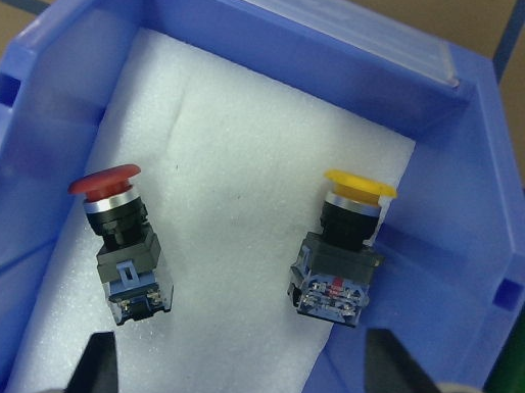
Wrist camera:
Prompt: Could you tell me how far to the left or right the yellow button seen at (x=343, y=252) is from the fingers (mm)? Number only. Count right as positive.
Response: 62

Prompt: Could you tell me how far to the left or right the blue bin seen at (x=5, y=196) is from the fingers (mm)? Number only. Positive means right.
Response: -89

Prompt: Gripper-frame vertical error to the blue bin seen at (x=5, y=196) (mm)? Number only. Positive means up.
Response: 47

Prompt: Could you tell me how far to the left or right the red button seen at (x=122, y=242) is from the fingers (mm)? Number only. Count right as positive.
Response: -53

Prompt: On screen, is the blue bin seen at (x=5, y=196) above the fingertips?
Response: yes

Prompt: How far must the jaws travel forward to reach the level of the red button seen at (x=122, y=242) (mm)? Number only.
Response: 84

